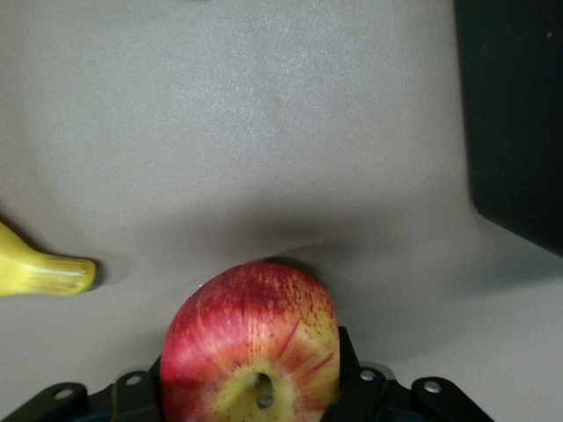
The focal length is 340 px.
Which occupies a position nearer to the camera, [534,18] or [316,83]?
[534,18]

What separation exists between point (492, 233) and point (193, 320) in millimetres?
143

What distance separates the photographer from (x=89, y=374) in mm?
175

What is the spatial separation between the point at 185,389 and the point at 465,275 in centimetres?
13.8

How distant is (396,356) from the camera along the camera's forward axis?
175 mm

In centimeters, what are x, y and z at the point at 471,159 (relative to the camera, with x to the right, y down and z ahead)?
(8.5, -2.5, 15.4)

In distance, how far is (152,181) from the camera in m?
0.158

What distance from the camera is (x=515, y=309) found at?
172 millimetres

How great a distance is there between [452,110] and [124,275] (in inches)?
6.82

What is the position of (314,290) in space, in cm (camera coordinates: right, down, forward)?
(1.2, 2.9, 13.1)

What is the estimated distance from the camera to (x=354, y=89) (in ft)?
0.498

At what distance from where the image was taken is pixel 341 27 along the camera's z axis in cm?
14.7

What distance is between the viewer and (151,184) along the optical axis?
0.158m

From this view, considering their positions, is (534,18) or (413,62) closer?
(534,18)

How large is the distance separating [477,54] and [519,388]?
16.9 cm

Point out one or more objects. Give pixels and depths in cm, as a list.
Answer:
- apple (251, 344): 10.9 cm

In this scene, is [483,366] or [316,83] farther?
[483,366]

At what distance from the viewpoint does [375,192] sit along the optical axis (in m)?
0.160
